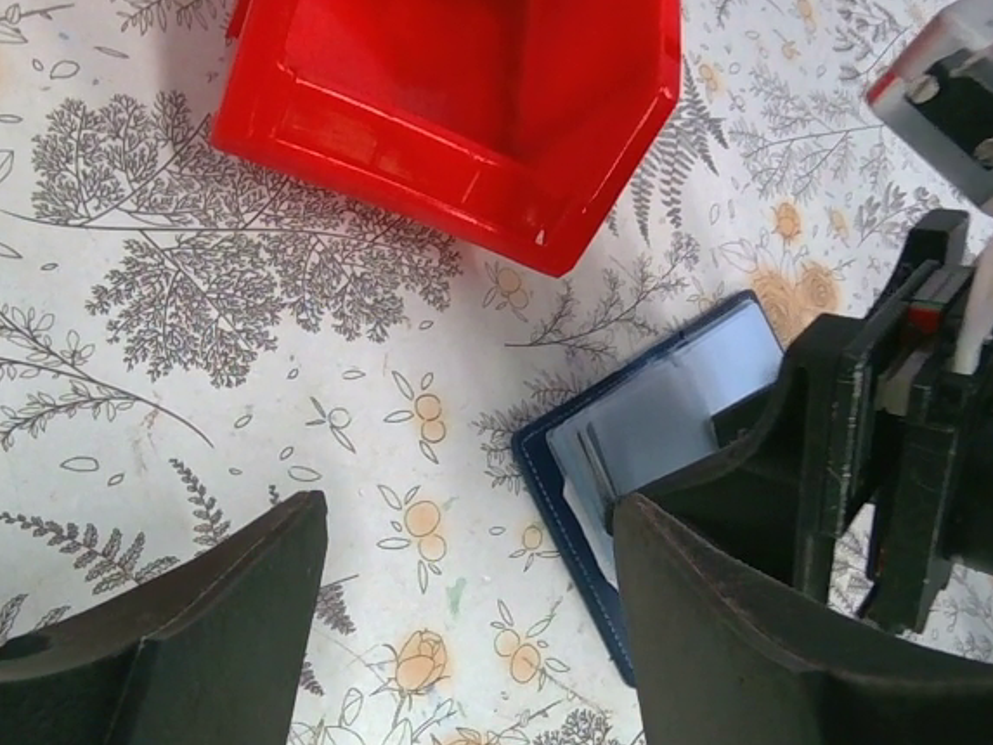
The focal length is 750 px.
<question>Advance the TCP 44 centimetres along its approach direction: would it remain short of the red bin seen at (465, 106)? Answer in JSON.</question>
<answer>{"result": false}</answer>
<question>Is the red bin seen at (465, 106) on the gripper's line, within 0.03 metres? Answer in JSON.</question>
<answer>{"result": true}</answer>
